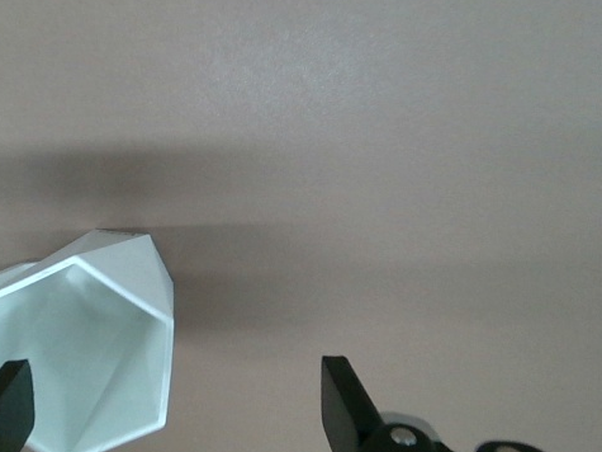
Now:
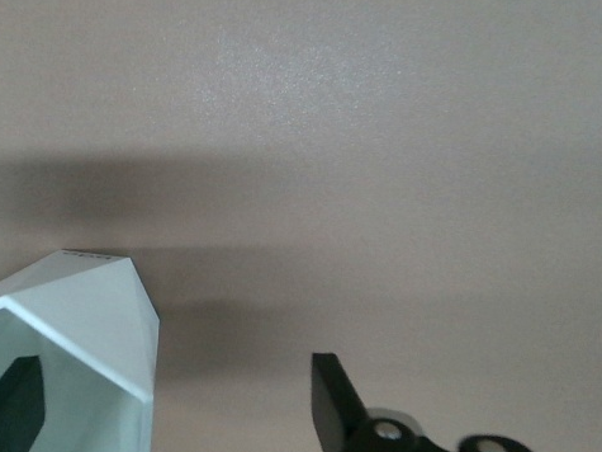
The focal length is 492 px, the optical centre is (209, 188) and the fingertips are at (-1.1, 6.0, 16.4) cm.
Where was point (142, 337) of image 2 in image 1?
[164, 289]
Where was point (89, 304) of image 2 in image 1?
[124, 265]
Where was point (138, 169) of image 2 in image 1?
[157, 160]
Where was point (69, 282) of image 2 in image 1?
[111, 249]
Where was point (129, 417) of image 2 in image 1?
[155, 345]
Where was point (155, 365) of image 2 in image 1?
[173, 310]
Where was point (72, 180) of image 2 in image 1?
[102, 172]
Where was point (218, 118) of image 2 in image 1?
[225, 114]
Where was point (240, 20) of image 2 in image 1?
[240, 33]
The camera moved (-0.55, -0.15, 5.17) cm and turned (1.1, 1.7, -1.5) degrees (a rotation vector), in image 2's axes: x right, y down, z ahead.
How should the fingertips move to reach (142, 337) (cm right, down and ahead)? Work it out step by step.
In image 1: (164, 289)
Lens distortion: small
Without the rotation = (164, 289) rotated by (-1.1, -1.7, 1.5) degrees = (146, 298)
Disparity in y = 298 - 337 = -39 px
Pixels from centre = 298 - 188 = 110 px
Depth = (focal length * move down - pixels from centre * move ahead) / disparity = (492 * (-0.15) - 110 * 5.17) / (-39) = (-73.8 - 568.7) / (-39) = -642.5 / (-39) = 16.5 cm
Right of the camera = (x - centre x) * depth / focal length = (142 - 209) * 16.5 / 492 = -2.2 cm
Down from the camera = (y - centre y) * depth / focal length = (337 - 188) * 16.5 / 492 = 5.0 cm
From the fingertips = (right, down, depth) - fingertips = (-2.2, 5.0, 16.5) - (-1.1, 6.0, 16.4) = (-1.1, -1.0, 0.1) cm
Is that point where the fingertips would close? yes
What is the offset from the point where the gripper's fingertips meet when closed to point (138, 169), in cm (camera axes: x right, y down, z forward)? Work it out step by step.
In image 1: (157, 160)
Lens distortion: small
Without the rotation = (157, 160) rotated by (-1.1, -1.7, 1.5) degrees = (143, 168)
Disparity in x = 143 - 138 = 5 px, too small to triangulate
Estimated depth ~ 21.2 cm
Right of the camera = (x - centre x) * depth / focal length = (138 - 209) * 21.2 / 492 = -3.1 cm
Down from the camera = (y - centre y) * depth / focal length = (169 - 188) * 21.2 / 492 = -0.8 cm
From the fingertips = (right, down, depth) - fingertips = (-3.1, -0.8, 21.2) - (-1.1, 6.0, 16.4) = (-2.0, -6.8, 4.8) cm
Is that point where the fingertips would close? no
